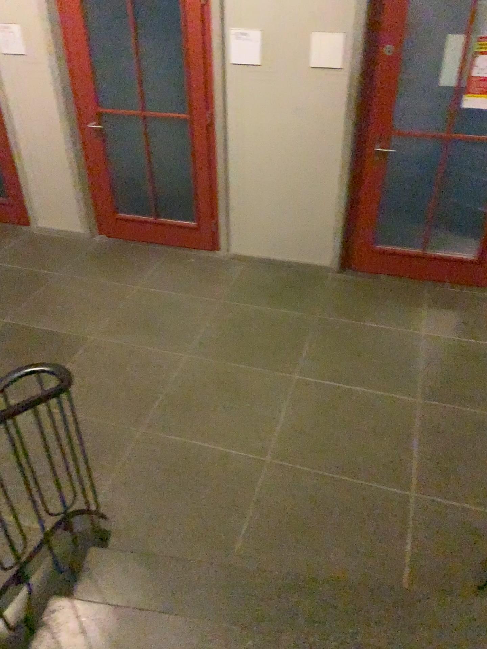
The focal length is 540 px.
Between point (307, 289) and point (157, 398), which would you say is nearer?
point (157, 398)

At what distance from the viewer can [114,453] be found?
288cm

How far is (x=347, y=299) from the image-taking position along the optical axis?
4.07 meters

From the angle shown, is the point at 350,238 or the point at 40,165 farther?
the point at 40,165

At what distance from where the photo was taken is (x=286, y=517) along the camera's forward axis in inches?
100

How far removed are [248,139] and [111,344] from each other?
1790mm

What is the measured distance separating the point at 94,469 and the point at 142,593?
90 centimetres

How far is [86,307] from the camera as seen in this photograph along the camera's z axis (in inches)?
159

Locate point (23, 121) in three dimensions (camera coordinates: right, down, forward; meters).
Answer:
(-1.79, -1.60, 4.39)

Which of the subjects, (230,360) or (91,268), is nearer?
(230,360)

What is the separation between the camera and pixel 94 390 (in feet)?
10.8

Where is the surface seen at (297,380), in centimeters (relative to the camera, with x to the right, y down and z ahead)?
(34, 39, 333)

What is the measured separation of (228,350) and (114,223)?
1.90 m

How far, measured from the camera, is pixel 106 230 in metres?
4.81

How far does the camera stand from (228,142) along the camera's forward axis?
402 centimetres

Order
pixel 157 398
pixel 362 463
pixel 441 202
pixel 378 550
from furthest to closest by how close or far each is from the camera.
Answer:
1. pixel 441 202
2. pixel 157 398
3. pixel 362 463
4. pixel 378 550

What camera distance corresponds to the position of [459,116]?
11.6ft

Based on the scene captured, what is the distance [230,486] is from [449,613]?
3.62ft

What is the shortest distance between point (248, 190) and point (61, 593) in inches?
119

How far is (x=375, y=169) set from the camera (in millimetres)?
3859

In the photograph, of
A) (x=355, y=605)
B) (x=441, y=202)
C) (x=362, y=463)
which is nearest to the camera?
(x=355, y=605)

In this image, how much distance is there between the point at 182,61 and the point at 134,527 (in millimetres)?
3119

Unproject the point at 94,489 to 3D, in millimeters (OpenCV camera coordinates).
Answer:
(-732, 847, 2656)
